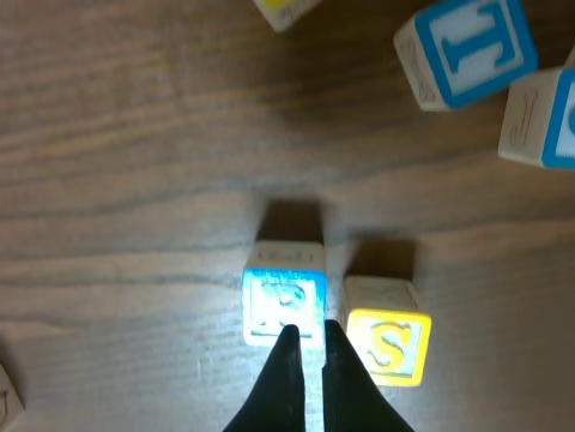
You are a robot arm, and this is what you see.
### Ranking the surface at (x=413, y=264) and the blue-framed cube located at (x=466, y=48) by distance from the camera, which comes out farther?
surface at (x=413, y=264)

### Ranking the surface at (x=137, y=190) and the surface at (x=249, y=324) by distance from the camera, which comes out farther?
surface at (x=137, y=190)

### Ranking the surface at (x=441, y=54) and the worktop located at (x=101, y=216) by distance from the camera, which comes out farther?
worktop located at (x=101, y=216)

